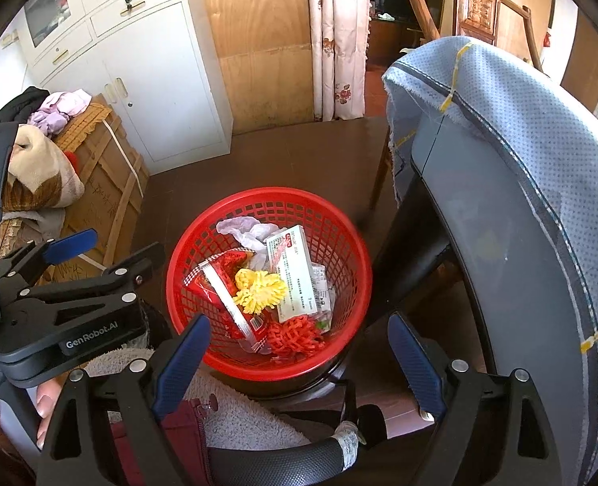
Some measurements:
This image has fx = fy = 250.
Guess how far the white carton at (x=295, y=272) is from the lens. Write 'None' for anything that's not in the picture.
27 centimeters.
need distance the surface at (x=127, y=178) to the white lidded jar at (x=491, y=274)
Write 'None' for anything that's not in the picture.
None
How far away from the viewer does the surface at (x=347, y=51) sit?
108 centimeters.
What depth does the camera see the surface at (x=373, y=160) at?
116 centimeters.
